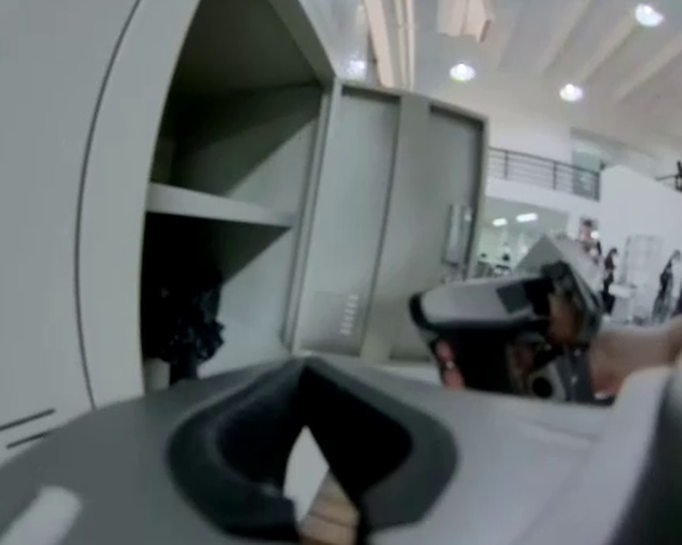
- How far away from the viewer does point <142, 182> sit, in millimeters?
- Somewhere near 82 mm.
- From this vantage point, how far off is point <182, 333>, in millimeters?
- I'd estimate 242 mm.
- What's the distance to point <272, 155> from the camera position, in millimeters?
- Roughly 365 mm from the viewpoint.
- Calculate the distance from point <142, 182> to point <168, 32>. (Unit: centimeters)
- I'd say 7.7 cm.
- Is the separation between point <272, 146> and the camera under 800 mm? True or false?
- true
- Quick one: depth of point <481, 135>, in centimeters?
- Estimated at 33.0 cm.
